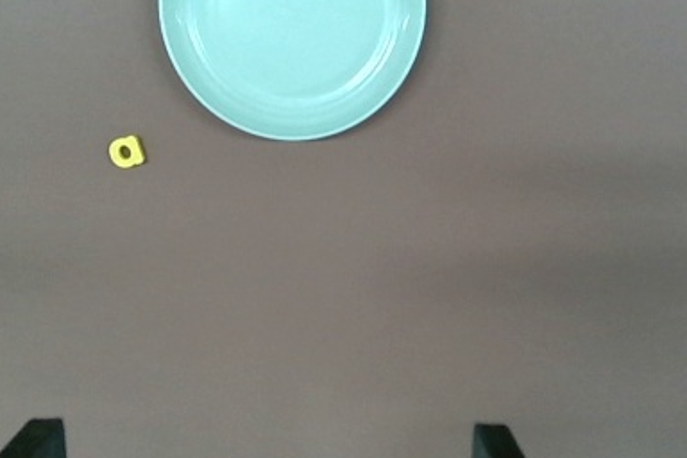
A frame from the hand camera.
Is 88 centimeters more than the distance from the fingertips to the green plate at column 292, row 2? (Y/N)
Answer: Y
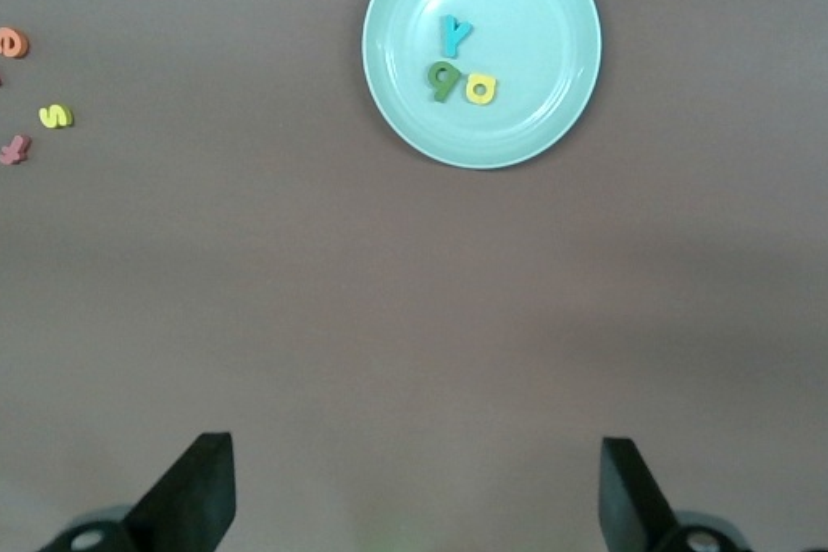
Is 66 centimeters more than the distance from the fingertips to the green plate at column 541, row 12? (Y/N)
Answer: Y
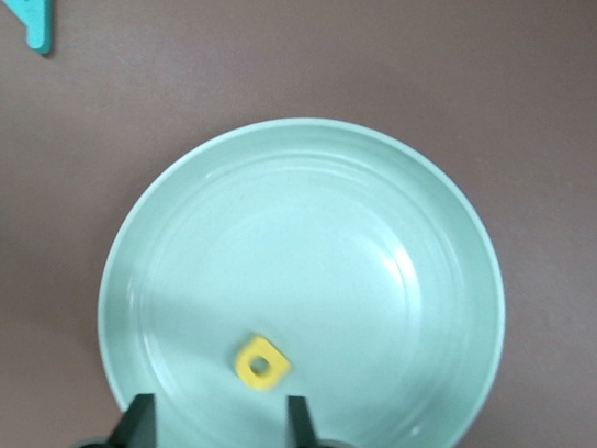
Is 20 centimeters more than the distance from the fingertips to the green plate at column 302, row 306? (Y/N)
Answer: Y
